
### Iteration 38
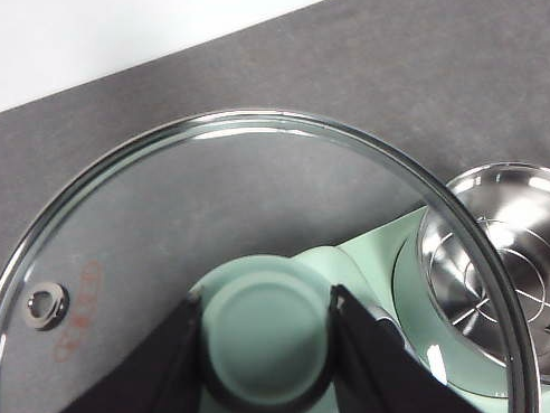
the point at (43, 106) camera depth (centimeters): 56
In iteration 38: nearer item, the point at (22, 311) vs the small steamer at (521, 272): point at (22, 311)

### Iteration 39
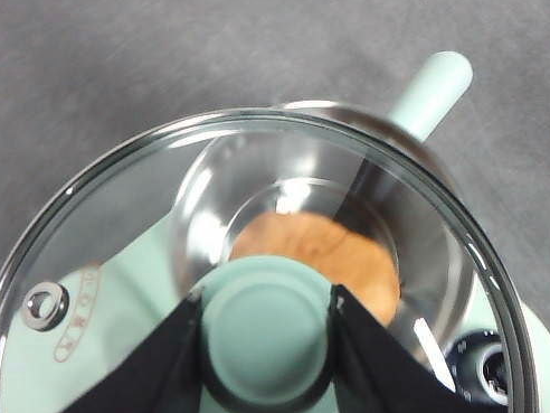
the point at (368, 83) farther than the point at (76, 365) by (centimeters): 30
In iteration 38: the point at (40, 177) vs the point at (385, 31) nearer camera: point at (40, 177)
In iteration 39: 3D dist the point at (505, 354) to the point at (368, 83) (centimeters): 34
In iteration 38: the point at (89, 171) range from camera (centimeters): 15
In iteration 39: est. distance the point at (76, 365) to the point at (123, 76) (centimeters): 34
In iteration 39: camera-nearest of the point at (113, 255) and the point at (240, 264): point at (240, 264)
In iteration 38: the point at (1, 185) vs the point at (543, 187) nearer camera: point at (543, 187)
